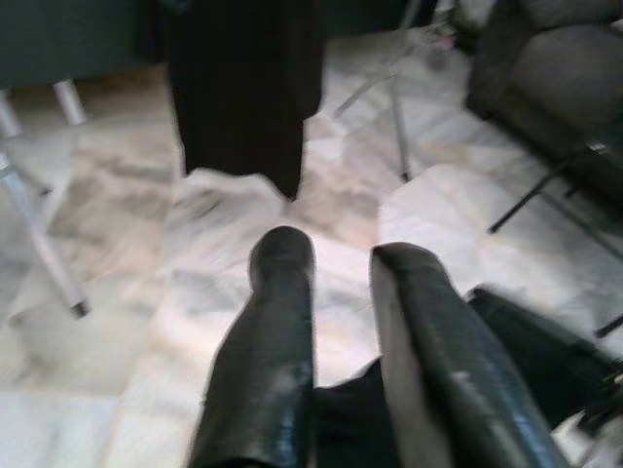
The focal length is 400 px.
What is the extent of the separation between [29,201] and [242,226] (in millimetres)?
507

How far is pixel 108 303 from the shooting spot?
0.950 metres

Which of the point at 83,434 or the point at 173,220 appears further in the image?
the point at 173,220

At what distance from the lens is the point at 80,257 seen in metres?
1.014

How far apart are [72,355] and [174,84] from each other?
25.73 inches

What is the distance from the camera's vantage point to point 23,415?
2.608 ft

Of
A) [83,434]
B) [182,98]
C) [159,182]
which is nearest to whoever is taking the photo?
[83,434]

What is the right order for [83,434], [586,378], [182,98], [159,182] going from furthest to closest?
[159,182]
[182,98]
[83,434]
[586,378]

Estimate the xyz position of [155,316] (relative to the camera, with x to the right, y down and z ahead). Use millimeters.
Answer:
(-384, 196, 946)

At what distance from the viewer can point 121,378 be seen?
855 millimetres

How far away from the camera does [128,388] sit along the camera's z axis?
0.844 m

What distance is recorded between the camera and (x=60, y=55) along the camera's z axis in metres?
1.085

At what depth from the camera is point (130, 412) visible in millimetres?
818

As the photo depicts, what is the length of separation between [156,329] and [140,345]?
48 millimetres

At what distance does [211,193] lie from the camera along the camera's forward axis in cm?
122.3

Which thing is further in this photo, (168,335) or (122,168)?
(122,168)

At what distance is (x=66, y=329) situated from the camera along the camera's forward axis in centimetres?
90.3

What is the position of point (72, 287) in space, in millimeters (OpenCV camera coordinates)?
(-558, 121, 907)

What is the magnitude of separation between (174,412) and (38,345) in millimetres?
344

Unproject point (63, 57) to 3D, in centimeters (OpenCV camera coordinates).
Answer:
(-69.5, -48.5, 109.1)

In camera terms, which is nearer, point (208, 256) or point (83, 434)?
point (83, 434)

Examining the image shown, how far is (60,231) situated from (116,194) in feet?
0.591

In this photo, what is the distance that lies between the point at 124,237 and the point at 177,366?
15.72 inches
